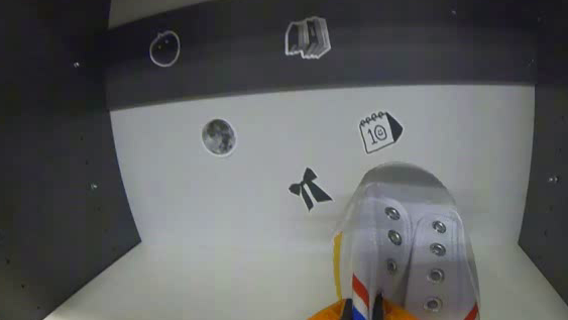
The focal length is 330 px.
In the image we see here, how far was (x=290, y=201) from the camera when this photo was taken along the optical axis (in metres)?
0.343

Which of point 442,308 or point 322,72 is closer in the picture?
point 442,308

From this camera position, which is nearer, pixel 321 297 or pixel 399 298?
pixel 399 298

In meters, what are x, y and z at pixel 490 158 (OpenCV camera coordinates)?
(0.206, -0.002, 0.275)

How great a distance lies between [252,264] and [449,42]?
34.5 cm

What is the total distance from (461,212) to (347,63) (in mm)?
213

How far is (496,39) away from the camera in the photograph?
0.239 m

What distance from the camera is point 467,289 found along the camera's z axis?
127 mm

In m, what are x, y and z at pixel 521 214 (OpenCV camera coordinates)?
(0.259, 0.071, 0.281)

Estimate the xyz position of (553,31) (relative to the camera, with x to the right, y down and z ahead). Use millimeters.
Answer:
(224, -133, 185)

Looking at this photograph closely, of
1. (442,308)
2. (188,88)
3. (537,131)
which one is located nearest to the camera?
(442,308)

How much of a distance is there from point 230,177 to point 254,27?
179 millimetres

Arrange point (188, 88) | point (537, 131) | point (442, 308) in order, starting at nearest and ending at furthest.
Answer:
point (442, 308) < point (537, 131) < point (188, 88)

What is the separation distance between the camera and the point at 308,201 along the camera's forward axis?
338mm

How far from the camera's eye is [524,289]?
218mm

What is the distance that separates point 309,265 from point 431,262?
8.93 inches

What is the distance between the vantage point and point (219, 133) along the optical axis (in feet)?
1.120

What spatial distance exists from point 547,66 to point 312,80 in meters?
0.228

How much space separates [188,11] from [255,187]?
234 mm

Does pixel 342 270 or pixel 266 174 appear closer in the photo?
pixel 342 270

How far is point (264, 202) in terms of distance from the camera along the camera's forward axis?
0.351m

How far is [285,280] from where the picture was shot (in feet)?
1.066

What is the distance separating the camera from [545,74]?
0.216 metres
